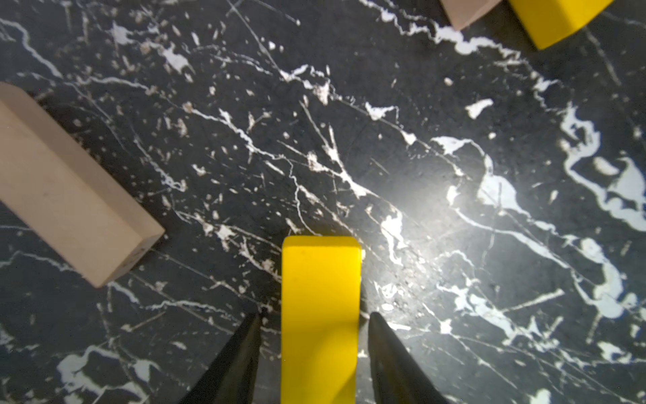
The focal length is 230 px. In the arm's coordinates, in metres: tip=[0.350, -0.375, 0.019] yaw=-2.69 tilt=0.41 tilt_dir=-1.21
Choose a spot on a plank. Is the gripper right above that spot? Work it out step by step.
Plank: pixel (319, 297)
Going straight down, the gripper lands at: (316, 324)
Gap right in the image ≈ 0.000 m
Gap up in the image ≈ 0.020 m
Image right, in the arm's axes = (cos(yaw), sin(yaw)) = (cos(-2.69), sin(-2.69)) = (-0.900, -0.436)
Image up, in the arm's axes = (-sin(yaw), cos(yaw)) = (0.436, -0.900)
Move = gap right × image right + gap up × image up = 0.000 × (-0.900, -0.436) + 0.020 × (0.436, -0.900) = (0.009, -0.018) m
New position = tip + move = (0.350, -0.375) + (0.009, -0.018) = (0.359, -0.393) m
Distance to move = √(0.009² + (-0.018)²) = 0.02012 m
Lined up (within 0.02 m)? 0.02012 ≥ 0.02, so no
